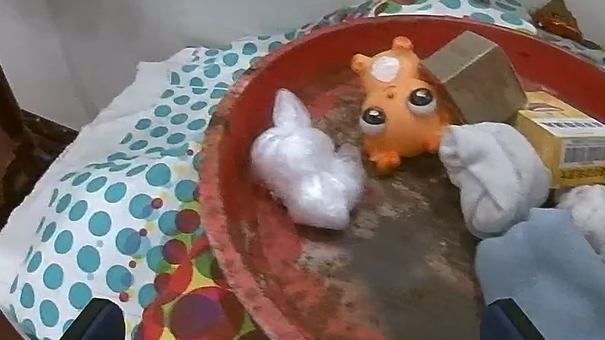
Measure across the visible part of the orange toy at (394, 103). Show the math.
True size ≈ 4.5 cm
Opposite edges: (360, 119), (432, 87)
Apparent size = √((432 − 360)² + (119 − 87)²) = 79 px
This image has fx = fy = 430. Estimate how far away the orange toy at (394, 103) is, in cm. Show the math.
Depth = focal length × true size / apparent size = 430 × 4.5 / 79 = 24.5 cm
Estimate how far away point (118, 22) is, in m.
0.77
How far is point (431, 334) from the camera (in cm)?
17.9
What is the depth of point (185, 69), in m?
0.61
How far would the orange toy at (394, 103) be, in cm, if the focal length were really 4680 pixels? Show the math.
Depth = focal length × true size / apparent size = 4680 × 4.5 / 79 = 266.6 cm
